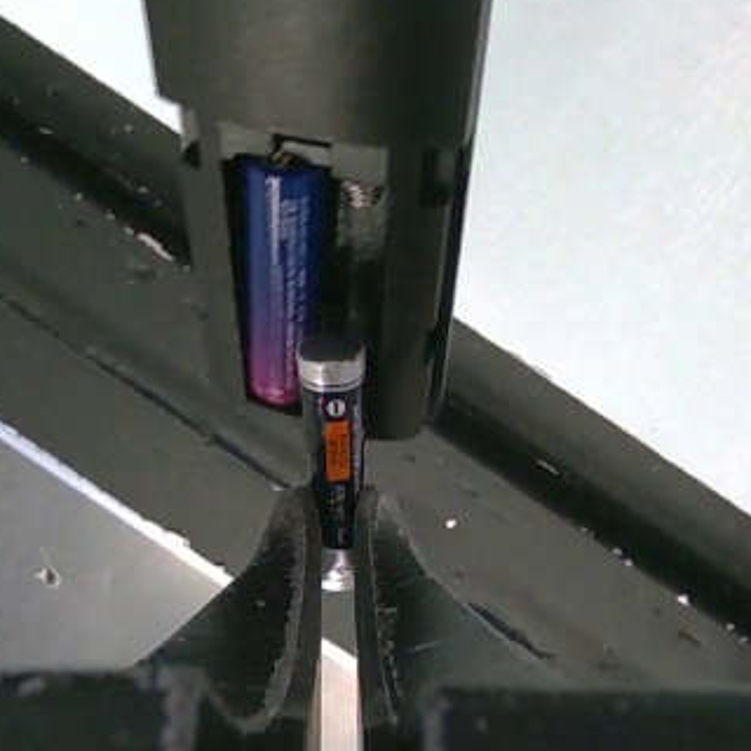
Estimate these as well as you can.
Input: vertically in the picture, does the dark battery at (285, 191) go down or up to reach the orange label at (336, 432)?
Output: down
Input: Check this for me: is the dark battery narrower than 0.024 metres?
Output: Yes.
